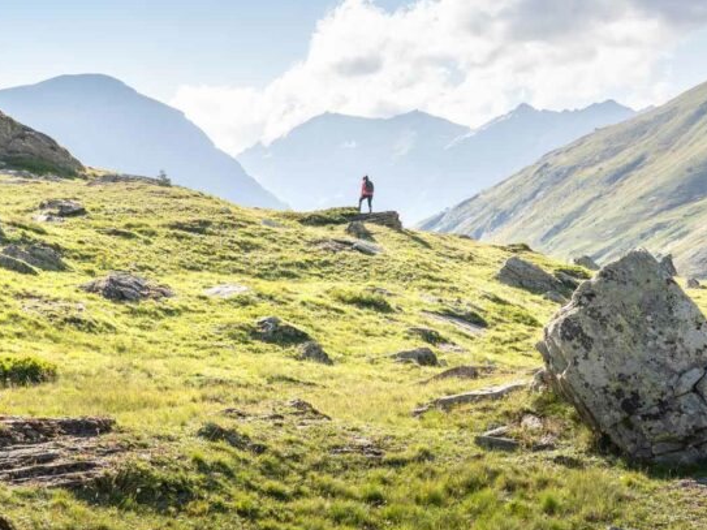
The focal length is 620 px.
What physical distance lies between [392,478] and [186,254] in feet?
132

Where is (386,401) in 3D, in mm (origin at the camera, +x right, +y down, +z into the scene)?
(1302, 5493, 24947)

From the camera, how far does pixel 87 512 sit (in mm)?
12563

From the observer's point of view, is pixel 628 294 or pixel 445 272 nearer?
pixel 628 294

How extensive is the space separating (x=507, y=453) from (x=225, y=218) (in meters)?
55.9

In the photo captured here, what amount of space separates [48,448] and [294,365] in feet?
56.2

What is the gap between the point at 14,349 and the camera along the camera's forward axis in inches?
1026

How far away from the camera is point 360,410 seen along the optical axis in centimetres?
2341

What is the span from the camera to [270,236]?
216ft

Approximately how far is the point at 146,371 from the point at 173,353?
14.2 ft

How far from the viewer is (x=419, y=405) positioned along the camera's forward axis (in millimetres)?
24257

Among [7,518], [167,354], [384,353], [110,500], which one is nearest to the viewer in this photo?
[7,518]

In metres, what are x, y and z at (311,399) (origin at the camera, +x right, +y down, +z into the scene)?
(-1.71, 5.50, 25.40)

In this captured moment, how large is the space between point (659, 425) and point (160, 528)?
14175 mm

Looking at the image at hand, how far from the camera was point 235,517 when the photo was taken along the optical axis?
47.1 ft

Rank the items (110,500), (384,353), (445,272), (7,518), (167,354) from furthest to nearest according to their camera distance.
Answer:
(445,272) > (384,353) > (167,354) > (110,500) > (7,518)

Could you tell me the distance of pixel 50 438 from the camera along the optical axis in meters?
15.8

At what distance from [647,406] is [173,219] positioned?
5495 centimetres

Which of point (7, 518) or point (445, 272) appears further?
point (445, 272)

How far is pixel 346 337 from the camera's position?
39123mm

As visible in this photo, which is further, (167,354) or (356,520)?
(167,354)

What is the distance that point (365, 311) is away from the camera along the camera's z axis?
150 ft

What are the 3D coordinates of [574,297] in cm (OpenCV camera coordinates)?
(740, 109, 2096)
